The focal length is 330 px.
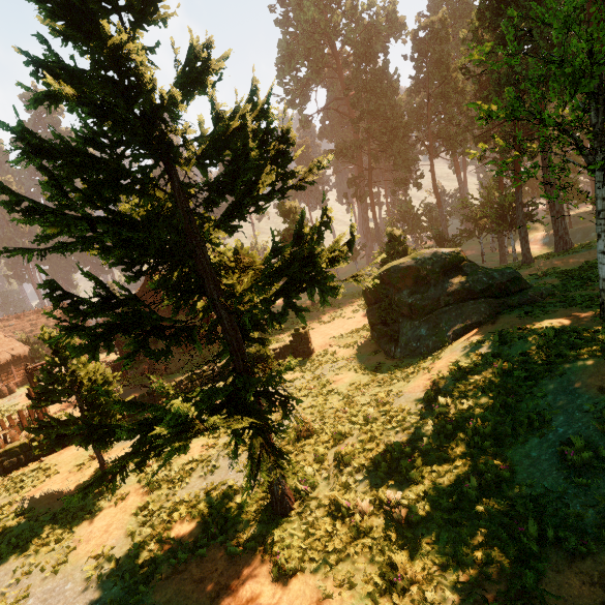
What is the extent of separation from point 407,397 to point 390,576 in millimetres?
6351

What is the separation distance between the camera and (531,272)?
953 inches

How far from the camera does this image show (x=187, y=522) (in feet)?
32.3

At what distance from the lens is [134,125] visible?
5.88 metres

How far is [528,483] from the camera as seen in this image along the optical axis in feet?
24.4

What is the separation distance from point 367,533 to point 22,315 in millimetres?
67877

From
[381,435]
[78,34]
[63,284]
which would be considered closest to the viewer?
[78,34]

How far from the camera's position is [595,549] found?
5764mm

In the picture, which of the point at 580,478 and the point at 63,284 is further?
the point at 63,284

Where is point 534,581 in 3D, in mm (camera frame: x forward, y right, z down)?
(5818, 4072, 4914)

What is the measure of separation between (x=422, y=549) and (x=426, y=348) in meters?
9.83

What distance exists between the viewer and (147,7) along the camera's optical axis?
735 centimetres

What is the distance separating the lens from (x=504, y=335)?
1281cm

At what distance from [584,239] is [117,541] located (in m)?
51.8

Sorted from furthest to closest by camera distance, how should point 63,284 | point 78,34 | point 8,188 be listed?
point 63,284
point 78,34
point 8,188

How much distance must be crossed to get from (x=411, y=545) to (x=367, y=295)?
13.9m

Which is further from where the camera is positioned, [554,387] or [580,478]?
[554,387]

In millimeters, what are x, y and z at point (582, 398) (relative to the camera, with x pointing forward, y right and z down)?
(8659, 7285, 2510)

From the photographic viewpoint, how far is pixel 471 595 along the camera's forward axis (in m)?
6.03

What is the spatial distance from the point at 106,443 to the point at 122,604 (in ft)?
14.1

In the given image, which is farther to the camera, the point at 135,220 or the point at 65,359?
the point at 65,359

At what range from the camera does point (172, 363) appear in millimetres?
26205

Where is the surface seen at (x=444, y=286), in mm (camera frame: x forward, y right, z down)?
(16114, 6864, -733)
